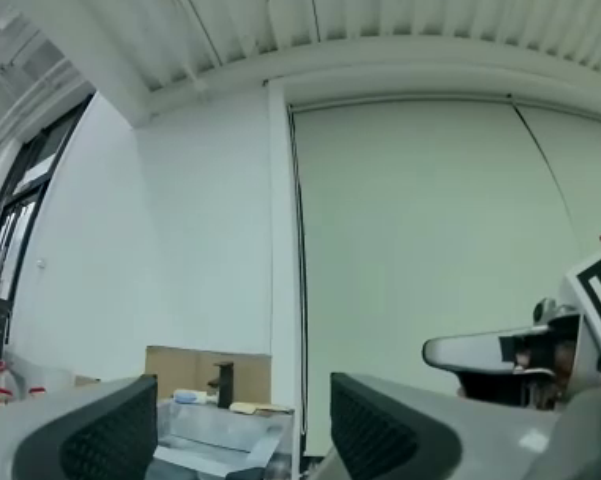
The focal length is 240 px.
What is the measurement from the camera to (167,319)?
984 millimetres

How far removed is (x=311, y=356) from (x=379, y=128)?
1438 millimetres

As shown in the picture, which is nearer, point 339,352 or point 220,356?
point 220,356

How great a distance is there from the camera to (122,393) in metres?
0.056

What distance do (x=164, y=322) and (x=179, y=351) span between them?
0.593ft

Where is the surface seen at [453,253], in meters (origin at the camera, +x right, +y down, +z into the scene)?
(0.799, 0.057, 1.175)

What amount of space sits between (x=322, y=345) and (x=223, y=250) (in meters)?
0.662

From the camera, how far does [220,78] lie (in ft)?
4.984

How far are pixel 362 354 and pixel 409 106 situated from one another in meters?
1.634

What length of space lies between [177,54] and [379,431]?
210.2 centimetres

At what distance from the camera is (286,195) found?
113.6cm

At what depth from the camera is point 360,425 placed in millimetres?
64

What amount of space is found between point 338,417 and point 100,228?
6.046 ft

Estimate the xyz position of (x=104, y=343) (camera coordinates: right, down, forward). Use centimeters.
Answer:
(-106.2, 56.5, 96.2)

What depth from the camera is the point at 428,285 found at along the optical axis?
113.4cm

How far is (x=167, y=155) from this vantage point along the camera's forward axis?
1435 mm

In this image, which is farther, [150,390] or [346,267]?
[346,267]

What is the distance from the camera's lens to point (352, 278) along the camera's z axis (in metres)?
1.186

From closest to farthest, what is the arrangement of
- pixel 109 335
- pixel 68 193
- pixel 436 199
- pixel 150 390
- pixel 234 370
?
pixel 150 390 < pixel 234 370 < pixel 109 335 < pixel 436 199 < pixel 68 193

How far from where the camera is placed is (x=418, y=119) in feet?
4.987

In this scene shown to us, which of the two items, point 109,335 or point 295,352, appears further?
point 109,335

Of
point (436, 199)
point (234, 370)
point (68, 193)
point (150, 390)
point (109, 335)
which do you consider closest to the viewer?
point (150, 390)

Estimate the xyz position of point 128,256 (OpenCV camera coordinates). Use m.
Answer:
(-0.994, 0.082, 1.160)
